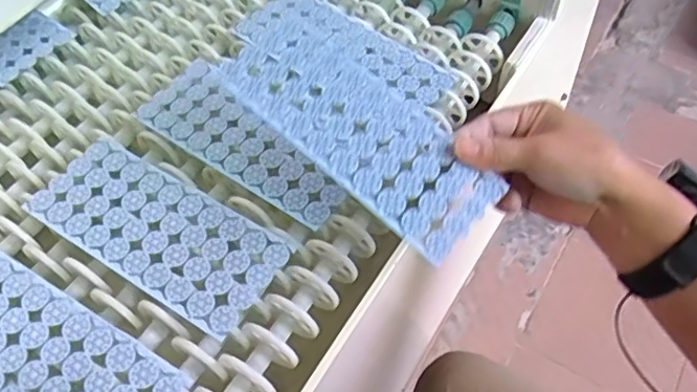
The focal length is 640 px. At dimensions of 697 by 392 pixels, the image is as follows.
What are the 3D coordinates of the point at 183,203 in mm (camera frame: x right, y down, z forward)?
(-117, 6, 452)

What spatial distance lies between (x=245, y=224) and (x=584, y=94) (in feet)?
5.000

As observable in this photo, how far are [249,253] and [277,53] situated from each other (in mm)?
134

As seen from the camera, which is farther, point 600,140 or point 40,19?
point 40,19

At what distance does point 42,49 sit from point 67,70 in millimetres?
33

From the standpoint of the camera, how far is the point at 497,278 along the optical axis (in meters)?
1.398

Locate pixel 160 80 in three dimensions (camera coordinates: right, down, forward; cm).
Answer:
(-16.1, -9.9, 54.6)

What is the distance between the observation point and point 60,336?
0.397 metres

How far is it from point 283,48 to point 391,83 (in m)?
0.115

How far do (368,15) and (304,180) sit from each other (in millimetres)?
204

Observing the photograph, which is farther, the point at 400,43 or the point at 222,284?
the point at 400,43

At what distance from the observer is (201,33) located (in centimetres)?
58.3

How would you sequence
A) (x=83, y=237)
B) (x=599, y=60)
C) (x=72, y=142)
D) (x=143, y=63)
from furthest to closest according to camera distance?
1. (x=599, y=60)
2. (x=143, y=63)
3. (x=72, y=142)
4. (x=83, y=237)

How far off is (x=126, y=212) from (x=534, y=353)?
42.99 inches

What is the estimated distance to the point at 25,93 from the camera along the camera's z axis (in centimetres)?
55.5

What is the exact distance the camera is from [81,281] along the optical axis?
0.437m

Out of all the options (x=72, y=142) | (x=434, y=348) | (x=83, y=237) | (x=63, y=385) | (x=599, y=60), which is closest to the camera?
(x=63, y=385)

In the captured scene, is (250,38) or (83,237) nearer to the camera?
(83,237)

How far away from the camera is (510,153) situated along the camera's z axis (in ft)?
1.310

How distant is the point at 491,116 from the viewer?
42.7 cm

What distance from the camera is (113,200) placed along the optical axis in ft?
1.504

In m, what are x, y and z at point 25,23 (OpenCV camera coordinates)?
(-0.298, -0.159, 0.587)

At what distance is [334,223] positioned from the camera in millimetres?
450
